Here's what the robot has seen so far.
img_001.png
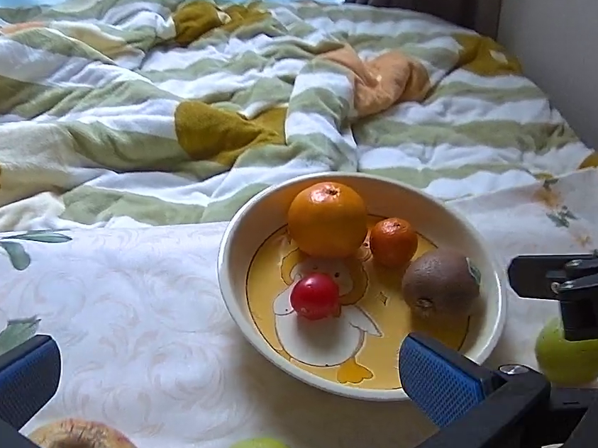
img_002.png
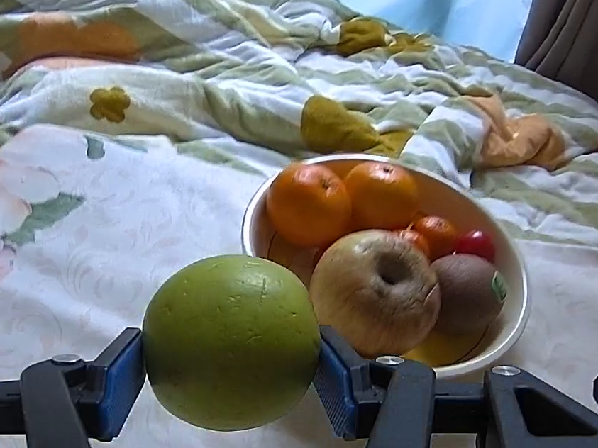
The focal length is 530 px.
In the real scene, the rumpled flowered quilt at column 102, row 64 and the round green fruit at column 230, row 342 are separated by 78.8 cm, point to point.
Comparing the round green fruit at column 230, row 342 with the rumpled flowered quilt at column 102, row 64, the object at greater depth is the rumpled flowered quilt.
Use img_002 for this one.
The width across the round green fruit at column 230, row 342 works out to 4.4 cm.
